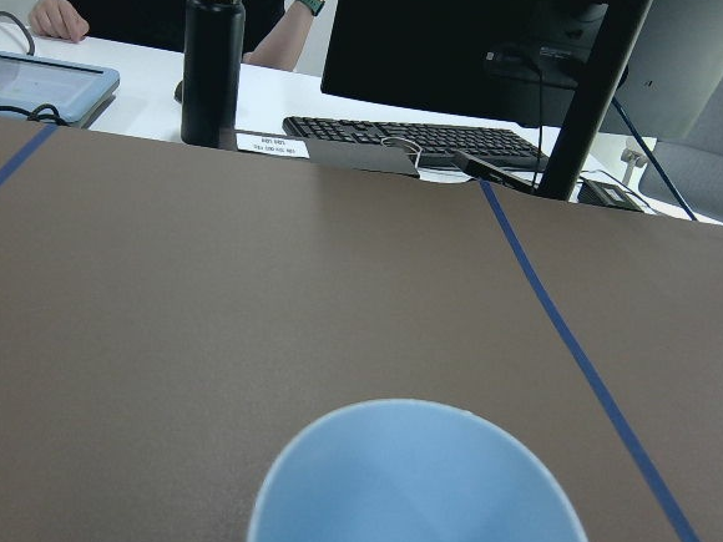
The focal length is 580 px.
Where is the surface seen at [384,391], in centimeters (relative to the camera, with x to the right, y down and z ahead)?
(1.2, 6.5, 30.8)

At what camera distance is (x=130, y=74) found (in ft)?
3.119

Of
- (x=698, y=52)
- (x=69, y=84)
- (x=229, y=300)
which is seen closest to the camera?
(x=229, y=300)

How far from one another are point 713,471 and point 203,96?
65.6 centimetres

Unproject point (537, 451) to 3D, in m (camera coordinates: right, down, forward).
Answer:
(0.090, 0.092, 0.296)

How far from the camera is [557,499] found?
0.583 feet

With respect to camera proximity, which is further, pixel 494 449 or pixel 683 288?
pixel 683 288

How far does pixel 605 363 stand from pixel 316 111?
71.2 centimetres

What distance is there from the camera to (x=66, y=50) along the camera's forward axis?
38.71 inches

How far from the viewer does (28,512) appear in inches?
8.44

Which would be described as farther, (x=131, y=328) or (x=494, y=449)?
(x=131, y=328)

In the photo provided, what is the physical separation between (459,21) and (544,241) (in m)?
0.263

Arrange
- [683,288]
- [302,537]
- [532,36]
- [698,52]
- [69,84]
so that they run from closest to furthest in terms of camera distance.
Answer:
[302,537], [683,288], [532,36], [698,52], [69,84]

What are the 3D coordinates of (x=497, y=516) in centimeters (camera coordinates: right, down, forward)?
(4.5, 8.1, 19.1)

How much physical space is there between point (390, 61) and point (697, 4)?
36.9cm

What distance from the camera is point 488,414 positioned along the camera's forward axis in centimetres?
31.1

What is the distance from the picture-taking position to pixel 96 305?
1.040ft

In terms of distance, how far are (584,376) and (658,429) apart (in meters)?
0.048

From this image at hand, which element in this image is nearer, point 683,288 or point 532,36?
point 683,288

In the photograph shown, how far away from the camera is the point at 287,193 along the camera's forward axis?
478mm

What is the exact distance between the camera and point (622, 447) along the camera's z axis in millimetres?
311

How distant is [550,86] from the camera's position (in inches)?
26.41
